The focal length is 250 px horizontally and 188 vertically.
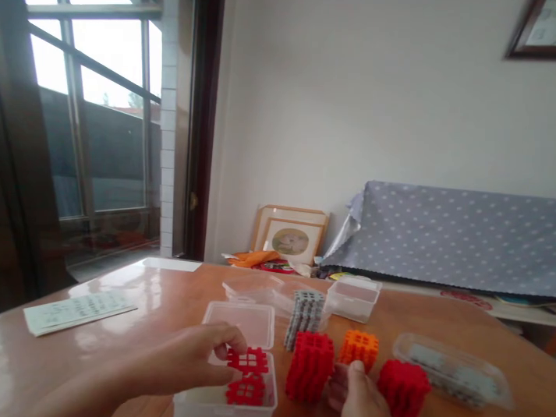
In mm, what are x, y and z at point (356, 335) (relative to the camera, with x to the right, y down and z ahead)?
(143, 306, 407)

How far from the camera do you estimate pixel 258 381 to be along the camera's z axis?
0.32m

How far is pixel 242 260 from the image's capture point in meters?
1.56

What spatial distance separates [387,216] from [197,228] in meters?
1.16

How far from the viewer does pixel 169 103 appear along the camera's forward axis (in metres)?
1.55

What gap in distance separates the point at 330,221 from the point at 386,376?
1430 millimetres

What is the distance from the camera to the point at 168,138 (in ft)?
5.11

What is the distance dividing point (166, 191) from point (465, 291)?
2.07 meters

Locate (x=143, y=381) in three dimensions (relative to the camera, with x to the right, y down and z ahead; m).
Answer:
(-0.127, 0.214, 0.198)

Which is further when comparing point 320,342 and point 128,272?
point 128,272

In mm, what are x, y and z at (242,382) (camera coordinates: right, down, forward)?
(-53, 340, 313)

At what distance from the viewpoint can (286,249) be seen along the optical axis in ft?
5.53

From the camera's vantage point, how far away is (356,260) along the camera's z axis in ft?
4.83

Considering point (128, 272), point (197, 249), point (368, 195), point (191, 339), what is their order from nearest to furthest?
point (191, 339) → point (128, 272) → point (368, 195) → point (197, 249)

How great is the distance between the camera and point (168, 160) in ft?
5.18

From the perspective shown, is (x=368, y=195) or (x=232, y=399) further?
(x=368, y=195)

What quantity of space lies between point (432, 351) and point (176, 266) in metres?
0.80

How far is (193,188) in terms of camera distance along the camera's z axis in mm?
1545

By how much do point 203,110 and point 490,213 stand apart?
5.567ft

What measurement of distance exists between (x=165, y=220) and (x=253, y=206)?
617 mm

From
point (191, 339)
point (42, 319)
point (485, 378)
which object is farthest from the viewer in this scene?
point (42, 319)

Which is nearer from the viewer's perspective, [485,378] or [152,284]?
[485,378]

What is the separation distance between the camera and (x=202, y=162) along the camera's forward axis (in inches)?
60.73
